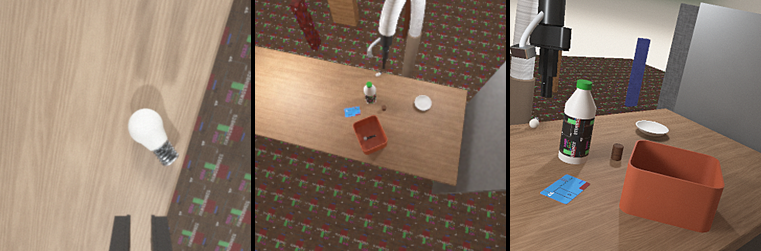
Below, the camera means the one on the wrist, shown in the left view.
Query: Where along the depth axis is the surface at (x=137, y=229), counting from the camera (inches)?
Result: About 7.6 in
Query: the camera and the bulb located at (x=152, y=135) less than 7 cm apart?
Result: No
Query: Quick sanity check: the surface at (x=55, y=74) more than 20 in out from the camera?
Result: No
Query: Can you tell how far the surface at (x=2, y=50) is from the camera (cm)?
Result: About 18.4 cm
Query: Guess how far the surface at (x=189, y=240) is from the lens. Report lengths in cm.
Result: About 105.4 cm
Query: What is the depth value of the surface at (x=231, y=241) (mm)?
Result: About 1017 mm
